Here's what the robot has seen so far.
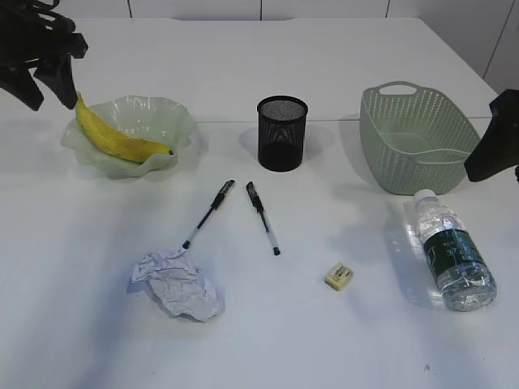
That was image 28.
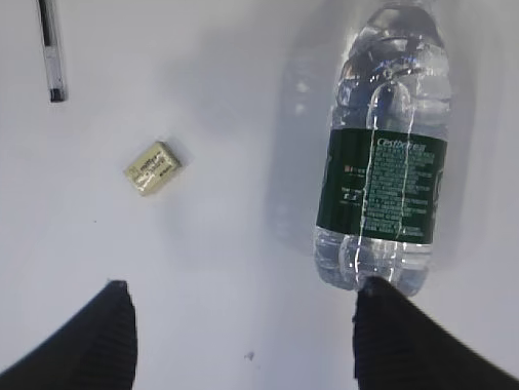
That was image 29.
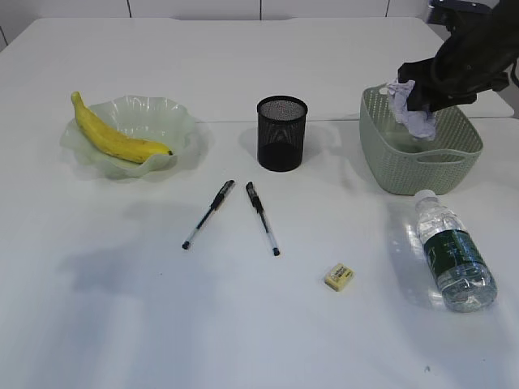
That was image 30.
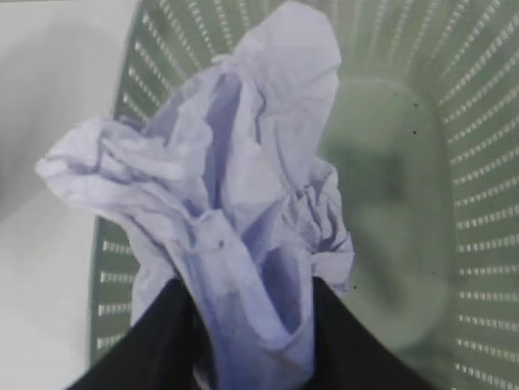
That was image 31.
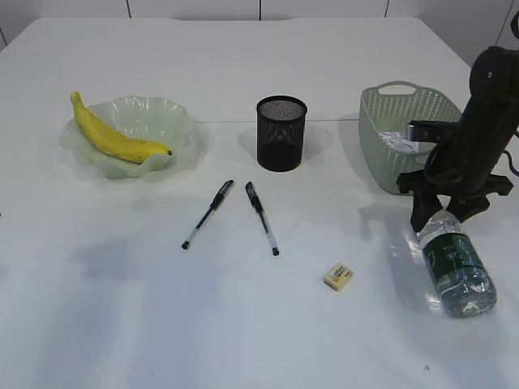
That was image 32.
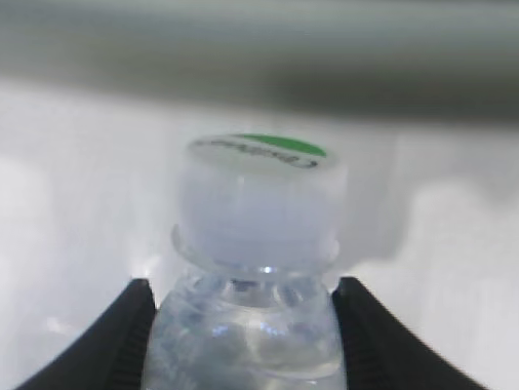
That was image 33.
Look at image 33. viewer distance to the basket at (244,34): 11.3 cm
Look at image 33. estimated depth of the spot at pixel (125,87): 11.8 cm
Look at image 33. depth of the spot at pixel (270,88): 11.7 cm
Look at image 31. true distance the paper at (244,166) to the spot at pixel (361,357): 4.3 cm
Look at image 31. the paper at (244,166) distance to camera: 10.4 cm
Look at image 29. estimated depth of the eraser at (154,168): 32.4 cm
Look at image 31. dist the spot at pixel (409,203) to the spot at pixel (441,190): 1.7 cm
